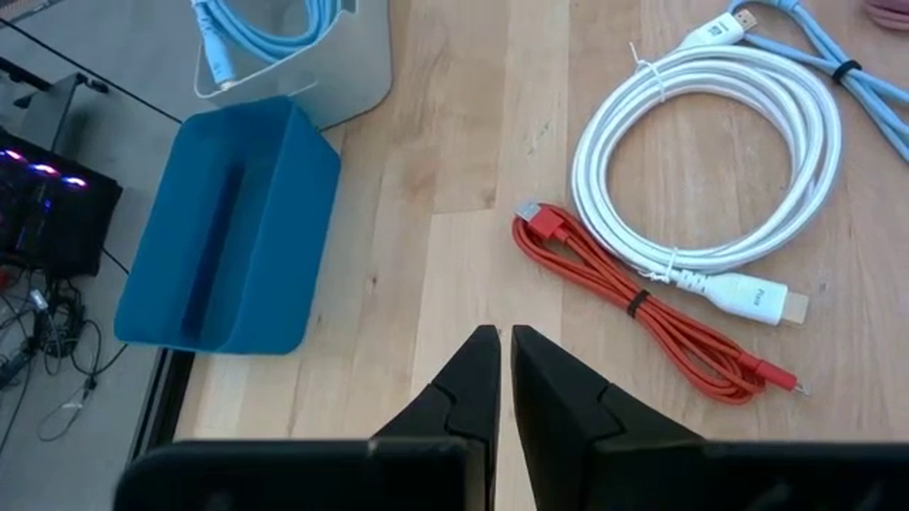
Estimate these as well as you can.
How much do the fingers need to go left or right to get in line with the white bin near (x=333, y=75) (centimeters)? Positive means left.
10.9
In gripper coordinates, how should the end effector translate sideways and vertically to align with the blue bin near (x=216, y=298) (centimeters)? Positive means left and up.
21.4, -10.6
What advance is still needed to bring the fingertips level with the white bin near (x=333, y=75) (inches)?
11.3
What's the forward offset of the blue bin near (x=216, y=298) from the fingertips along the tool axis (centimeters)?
25.3
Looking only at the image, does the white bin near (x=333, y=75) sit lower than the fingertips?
no
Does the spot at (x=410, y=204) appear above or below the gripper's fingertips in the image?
above
